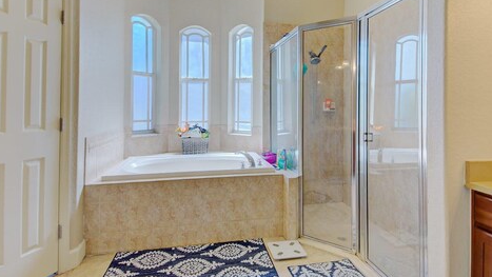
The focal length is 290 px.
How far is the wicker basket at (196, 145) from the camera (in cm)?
363.5
